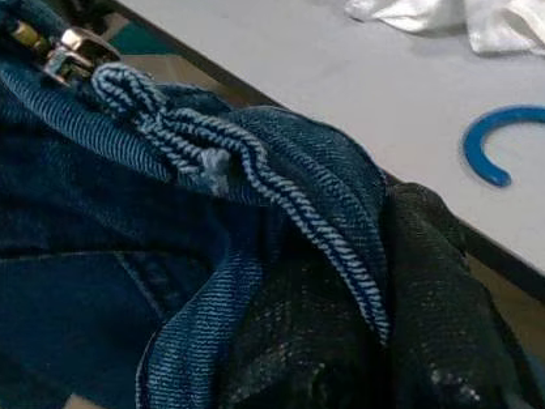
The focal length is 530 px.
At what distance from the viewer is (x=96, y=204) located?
103mm

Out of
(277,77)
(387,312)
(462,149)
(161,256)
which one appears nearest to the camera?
(387,312)

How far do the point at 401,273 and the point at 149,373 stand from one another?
41mm

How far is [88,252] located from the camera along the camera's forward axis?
0.112 meters

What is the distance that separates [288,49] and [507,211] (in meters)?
0.183

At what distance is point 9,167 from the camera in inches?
4.14

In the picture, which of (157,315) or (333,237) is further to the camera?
(157,315)

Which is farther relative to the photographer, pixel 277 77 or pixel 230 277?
pixel 277 77

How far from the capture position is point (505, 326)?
2.40 inches

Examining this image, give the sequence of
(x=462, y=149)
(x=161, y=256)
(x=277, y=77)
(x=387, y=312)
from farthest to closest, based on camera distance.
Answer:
(x=277, y=77) > (x=462, y=149) > (x=161, y=256) > (x=387, y=312)

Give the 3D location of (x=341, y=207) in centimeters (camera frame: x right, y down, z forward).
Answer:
(0.9, 0.0, 6.6)

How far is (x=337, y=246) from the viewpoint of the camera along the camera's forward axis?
0.207ft

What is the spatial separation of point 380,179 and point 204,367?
3.9cm

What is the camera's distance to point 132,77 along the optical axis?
74mm

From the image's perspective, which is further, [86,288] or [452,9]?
[452,9]

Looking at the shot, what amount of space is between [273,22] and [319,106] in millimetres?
116

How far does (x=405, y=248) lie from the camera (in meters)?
0.068

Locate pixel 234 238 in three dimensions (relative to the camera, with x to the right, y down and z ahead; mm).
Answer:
(-6, 5, 83)

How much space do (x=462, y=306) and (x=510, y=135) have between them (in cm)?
18.5

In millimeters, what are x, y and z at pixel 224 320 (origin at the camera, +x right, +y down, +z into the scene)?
(-7, 17, 78)

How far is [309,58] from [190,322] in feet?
0.831

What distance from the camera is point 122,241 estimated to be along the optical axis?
107 millimetres

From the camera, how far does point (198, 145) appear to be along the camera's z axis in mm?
71
